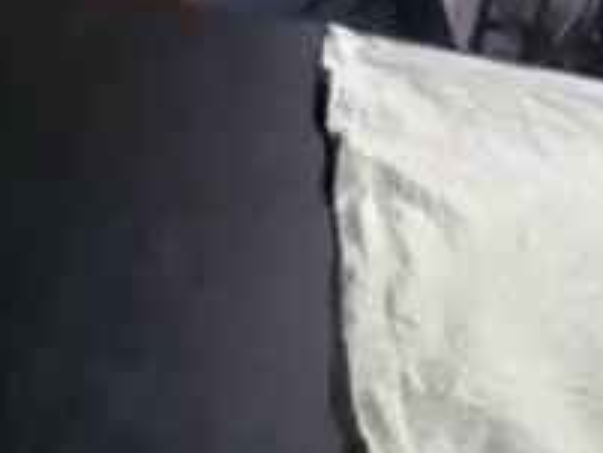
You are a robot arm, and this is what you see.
Question: Which one is closer to the lens, the surface at (331, 73) or the surface at (94, 205), in this image?
Answer: surface at (94, 205)

Question: Compute the depth of the surface at (442, 316) in camera coordinates. [cm]
Answer: 36.3

Question: The surface at (550, 136) is how far from the camera? [cm]
Answer: 53.6

Question: How far does the surface at (442, 316) sit from the surface at (346, 403)? [cm]
Answer: 6.6

Question: How far is the surface at (430, 397) from me, looking through this camera? [cm]
Answer: 31.8

Question: In this picture, how far from the camera is the surface at (439, 193)? [cm]
Answer: 44.9

Question: Tell me the distance from the viewpoint to the surface at (346, 403). [cm]
Answer: 31.4

Question: Based on this photo, what's the distance between the surface at (430, 397) and the surface at (94, 205)? [cm]
Answer: 16.0

